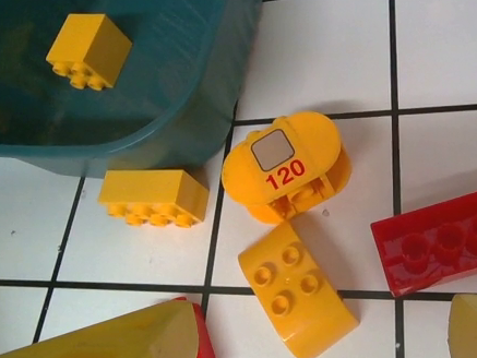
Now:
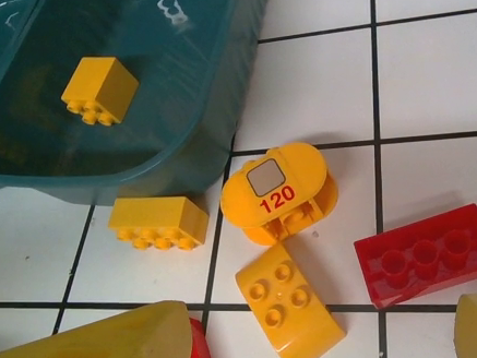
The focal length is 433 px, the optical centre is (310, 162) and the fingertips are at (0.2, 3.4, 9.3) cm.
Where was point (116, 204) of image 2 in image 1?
[107, 177]
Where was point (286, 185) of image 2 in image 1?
[296, 158]
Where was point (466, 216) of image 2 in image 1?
out of view
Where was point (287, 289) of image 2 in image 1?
[296, 274]
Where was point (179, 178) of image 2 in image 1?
[176, 149]
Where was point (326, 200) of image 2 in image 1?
[339, 176]
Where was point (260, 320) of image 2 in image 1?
[265, 307]
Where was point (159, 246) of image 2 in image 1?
[155, 223]
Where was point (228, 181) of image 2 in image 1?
[230, 153]
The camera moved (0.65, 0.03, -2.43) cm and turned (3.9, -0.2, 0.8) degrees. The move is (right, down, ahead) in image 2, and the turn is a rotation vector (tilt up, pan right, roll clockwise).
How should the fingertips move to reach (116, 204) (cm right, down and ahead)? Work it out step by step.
Match in image 1: (107, 177)
Lens distortion: small
Without the rotation = (107, 177) rotated by (-3.9, 0.2, -0.8) degrees = (108, 209)
Parallax in x = 108 − 116 = -8 px, too small to triangulate
Depth by eye ≈ 25.7 cm
Right of the camera = (x − centre x) × depth / focal length = (116 − 310) × 25.7 / 433 = -11.5 cm
Down from the camera = (y − centre y) × depth / focal length = (204 − 162) × 25.7 / 433 = 2.5 cm
From the fingertips = (right, down, depth) − fingertips = (-11.5, 2.5, 25.7) − (0.2, 3.4, 9.3) = (-11.7, -0.9, 16.4) cm
Between the fingers? no
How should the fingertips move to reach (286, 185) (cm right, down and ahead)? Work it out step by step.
Match in image 1: (296, 158)
Lens distortion: small, but the shift is too small to rely on once the turn is undone
Depth by eye ≈ 23.4 cm
Right of the camera = (x − centre x) × depth / focal length = (286 − 310) × 23.4 / 433 = -1.3 cm
Down from the camera = (y − centre y) × depth / focal length = (185 − 162) × 23.4 / 433 = 1.2 cm
From the fingertips = (right, down, depth) − fingertips = (-1.3, 1.2, 23.4) − (0.2, 3.4, 9.3) = (-1.5, -2.2, 14.1) cm
Between the fingers? no
